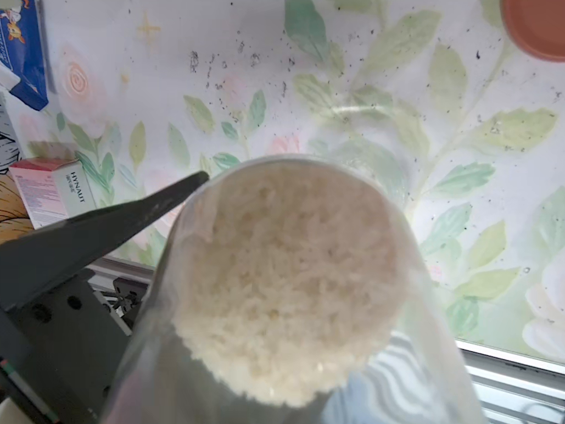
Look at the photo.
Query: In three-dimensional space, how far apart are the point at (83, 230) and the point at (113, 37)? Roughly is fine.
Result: 13 in
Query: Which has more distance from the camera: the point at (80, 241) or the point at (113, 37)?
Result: the point at (113, 37)
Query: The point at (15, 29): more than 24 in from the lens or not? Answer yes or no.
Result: no
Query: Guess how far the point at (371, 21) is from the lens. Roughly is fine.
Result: 12 in
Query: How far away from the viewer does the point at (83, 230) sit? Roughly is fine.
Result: 6 in
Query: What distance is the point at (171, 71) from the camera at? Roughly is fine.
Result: 16 in
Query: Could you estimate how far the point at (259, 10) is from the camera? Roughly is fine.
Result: 13 in
